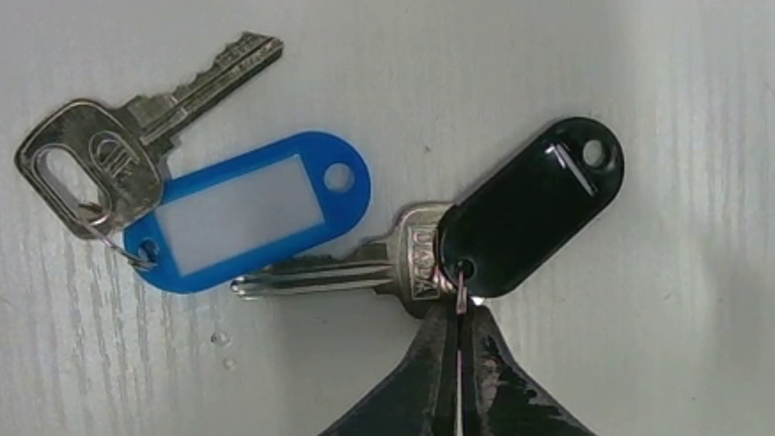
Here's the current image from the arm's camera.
### Moving from the blue tag located at <279, 199> to the silver key located at <117, 144>, does the horizontal pixel coordinate increase?
No

### Turn the photo upside down with a half-turn. Is the silver key located at <117, 144> then to the right or left of the blue tag located at <279, 199>?
Right

